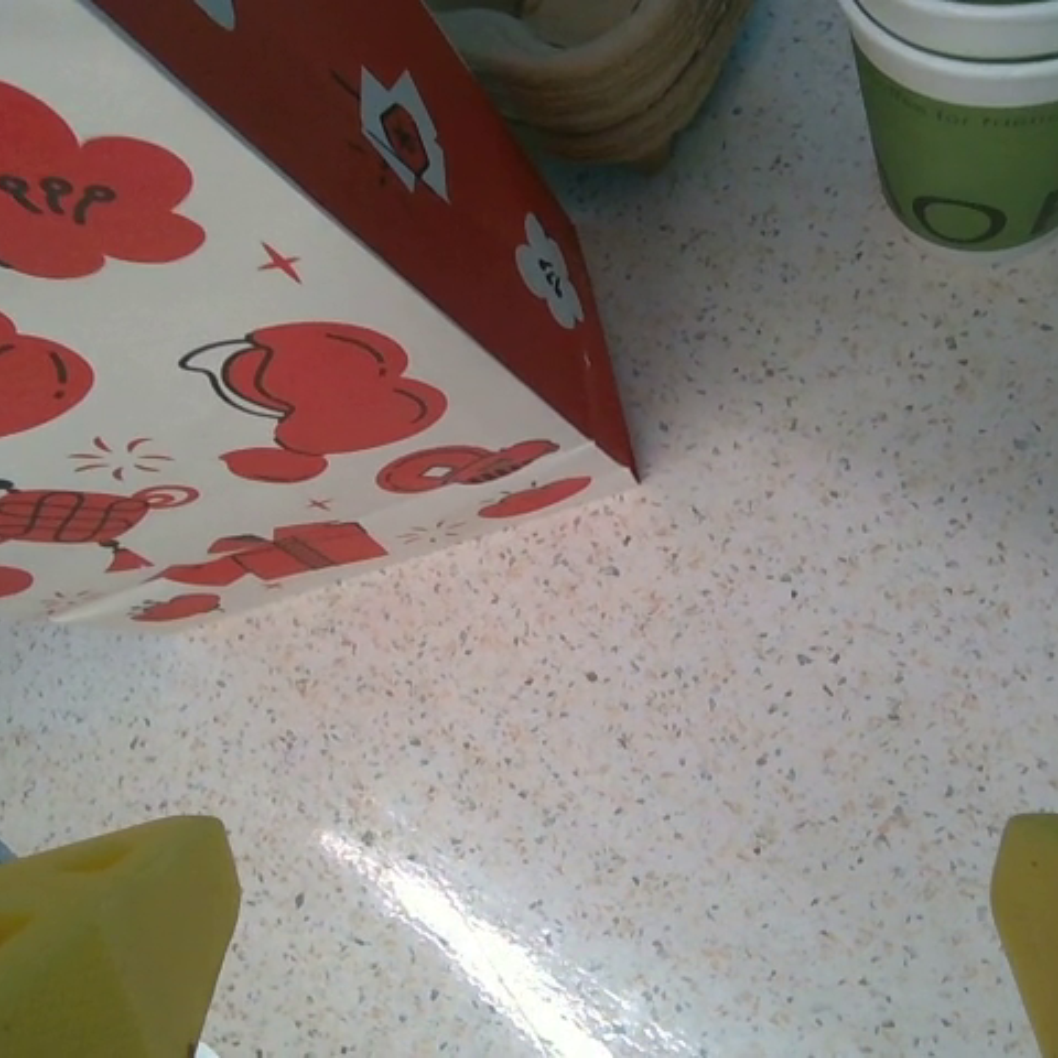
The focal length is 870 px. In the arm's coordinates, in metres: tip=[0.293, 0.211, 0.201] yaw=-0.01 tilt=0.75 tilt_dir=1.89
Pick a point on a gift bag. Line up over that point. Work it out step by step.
Gift bag: pixel (245, 325)
Spot straight below the gripper: (784, 786)
Offset right in the image ≈ -0.080 m
Offset up in the image ≈ 0.090 m
Image right, in the arm's axes = (cos(yaw), sin(yaw)) = (cos(-0.01), sin(-0.01)) = (1.000, -0.010)
Image up, in the arm's axes = (-sin(yaw), cos(yaw)) = (0.010, 1.000)
Move = offset right × image right + offset up × image up = -0.080 × (1.000, -0.010) + 0.090 × (0.010, 1.000) = (-0.079, 0.091) m
Target = tip + move = (0.293, 0.211) + (-0.079, 0.091) = (0.214, 0.302) m
Length of the move = √((-0.079)² + 0.091²) = 0.121 m
Lined up before the move (within 0.02 m)? 0.121 ≥ 0.02, so no
